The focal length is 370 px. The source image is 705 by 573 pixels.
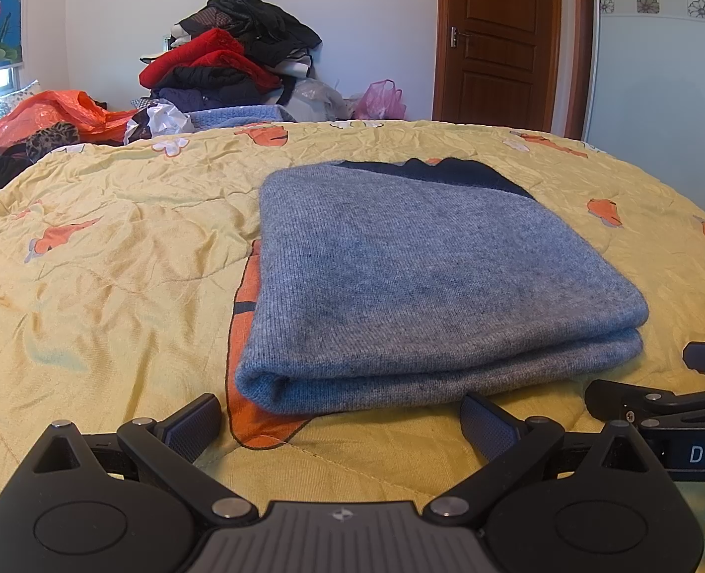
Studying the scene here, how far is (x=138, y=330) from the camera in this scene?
0.174 m

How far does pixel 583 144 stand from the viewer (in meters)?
0.727

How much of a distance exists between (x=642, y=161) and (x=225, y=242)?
1.321 m

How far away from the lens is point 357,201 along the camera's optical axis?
0.218 meters

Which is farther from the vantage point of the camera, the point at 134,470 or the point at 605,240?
the point at 605,240

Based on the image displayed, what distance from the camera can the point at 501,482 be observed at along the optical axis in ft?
0.210

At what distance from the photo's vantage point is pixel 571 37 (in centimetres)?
178.0

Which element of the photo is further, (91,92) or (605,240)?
(91,92)

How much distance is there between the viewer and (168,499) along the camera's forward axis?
0.055 m

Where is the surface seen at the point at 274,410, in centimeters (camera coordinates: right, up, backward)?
(-2.9, -4.7, -13.2)

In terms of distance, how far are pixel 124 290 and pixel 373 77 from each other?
2.348 m

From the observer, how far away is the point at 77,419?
0.406 feet

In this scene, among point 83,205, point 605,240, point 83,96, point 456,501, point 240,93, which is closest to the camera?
point 456,501

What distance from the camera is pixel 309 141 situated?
53.1cm

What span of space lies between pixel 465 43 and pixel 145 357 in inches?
100.19

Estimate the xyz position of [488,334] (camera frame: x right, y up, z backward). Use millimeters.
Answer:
(59, -20, -153)

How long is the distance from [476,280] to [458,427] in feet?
0.245

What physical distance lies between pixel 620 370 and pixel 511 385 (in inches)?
2.98

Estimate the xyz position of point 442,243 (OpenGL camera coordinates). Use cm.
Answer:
(4.8, 2.3, -19.4)

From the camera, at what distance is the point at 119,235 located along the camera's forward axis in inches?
10.30

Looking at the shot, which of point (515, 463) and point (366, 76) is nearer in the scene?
point (515, 463)

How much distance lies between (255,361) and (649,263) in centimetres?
33.5

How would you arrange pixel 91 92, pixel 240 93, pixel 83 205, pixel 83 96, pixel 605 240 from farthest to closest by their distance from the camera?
pixel 91 92
pixel 240 93
pixel 83 96
pixel 83 205
pixel 605 240
